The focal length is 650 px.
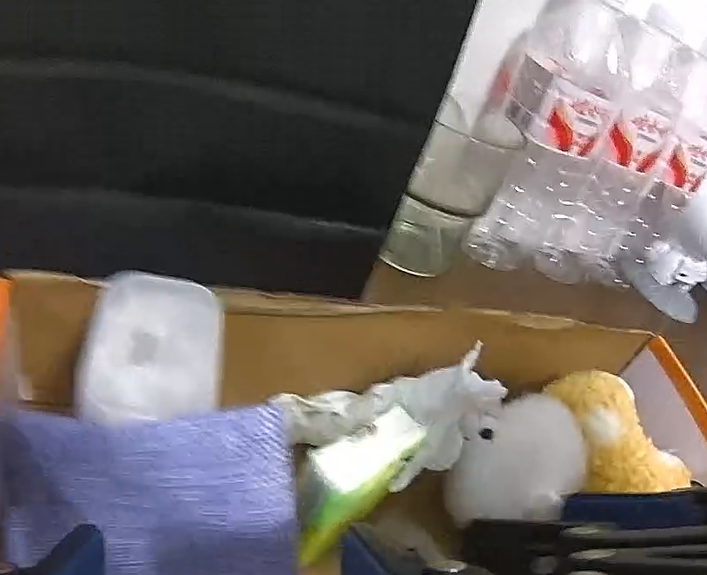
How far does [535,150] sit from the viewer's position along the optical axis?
15.99 inches

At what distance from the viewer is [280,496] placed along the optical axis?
17.6cm

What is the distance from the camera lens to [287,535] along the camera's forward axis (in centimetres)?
17.8

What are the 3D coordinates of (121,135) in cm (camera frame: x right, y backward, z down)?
(-9.7, -26.2, -6.8)

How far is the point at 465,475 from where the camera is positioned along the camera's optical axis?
0.834 ft

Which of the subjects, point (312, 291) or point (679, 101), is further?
point (679, 101)

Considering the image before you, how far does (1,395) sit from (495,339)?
0.678 feet

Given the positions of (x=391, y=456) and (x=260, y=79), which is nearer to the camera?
(x=391, y=456)

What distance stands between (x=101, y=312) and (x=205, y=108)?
0.11m

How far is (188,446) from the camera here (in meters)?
0.17

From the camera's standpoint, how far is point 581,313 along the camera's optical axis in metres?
0.47

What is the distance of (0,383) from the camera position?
0.19 meters

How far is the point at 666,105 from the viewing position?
0.42m

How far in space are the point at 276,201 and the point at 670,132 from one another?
1.010 feet

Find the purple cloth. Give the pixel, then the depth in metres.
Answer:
(158, 544), 0.170 metres

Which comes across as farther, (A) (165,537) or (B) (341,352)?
(B) (341,352)

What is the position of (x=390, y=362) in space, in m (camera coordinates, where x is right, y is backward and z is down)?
(0.016, -0.283, 0.032)

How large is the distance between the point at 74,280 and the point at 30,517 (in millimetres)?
86
